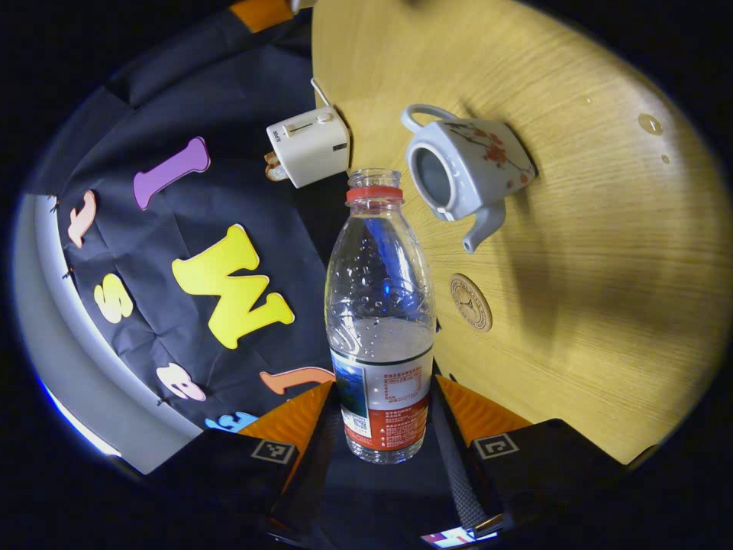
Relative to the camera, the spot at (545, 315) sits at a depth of 6.4 in.
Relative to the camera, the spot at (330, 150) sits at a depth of 16.4 in.
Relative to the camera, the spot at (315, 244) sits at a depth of 24.4 in.
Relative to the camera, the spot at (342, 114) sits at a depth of 15.4 in.
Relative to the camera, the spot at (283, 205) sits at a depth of 23.6 in.
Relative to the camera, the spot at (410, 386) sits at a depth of 4.1 in.
